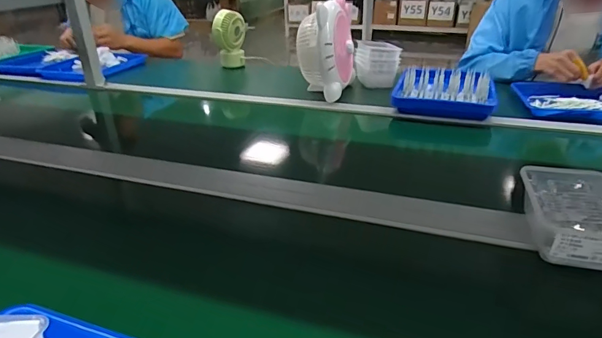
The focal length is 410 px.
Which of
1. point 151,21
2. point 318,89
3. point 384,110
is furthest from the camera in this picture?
point 151,21

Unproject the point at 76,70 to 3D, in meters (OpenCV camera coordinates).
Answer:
(-0.857, -0.377, 1.591)

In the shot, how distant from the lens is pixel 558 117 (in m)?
0.99

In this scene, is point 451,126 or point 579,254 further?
point 451,126

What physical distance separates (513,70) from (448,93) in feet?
1.23

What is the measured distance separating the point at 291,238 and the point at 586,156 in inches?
44.29

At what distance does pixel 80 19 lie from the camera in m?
1.24

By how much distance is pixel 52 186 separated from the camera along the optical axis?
4.905 ft

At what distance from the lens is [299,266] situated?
1.05m

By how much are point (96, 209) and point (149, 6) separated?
2.906 feet

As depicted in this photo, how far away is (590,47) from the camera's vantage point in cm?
133.2

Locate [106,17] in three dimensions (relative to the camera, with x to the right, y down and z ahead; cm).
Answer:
(-84.5, -65.9, 180.9)

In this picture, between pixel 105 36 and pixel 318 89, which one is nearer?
pixel 318 89

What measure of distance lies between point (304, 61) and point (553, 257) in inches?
31.61

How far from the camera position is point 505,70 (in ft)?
4.20

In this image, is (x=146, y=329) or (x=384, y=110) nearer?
(x=384, y=110)

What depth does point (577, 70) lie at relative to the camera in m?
1.11

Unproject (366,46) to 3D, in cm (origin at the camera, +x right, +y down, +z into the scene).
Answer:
(20.2, -37.9, 128.3)

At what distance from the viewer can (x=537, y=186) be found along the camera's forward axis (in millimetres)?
591

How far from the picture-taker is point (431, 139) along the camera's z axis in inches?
44.49

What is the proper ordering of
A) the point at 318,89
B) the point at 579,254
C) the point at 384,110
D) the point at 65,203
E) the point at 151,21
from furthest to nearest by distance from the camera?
the point at 151,21 → the point at 65,203 → the point at 318,89 → the point at 384,110 → the point at 579,254

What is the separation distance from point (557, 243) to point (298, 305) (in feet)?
2.14

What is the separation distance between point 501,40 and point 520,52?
106 mm
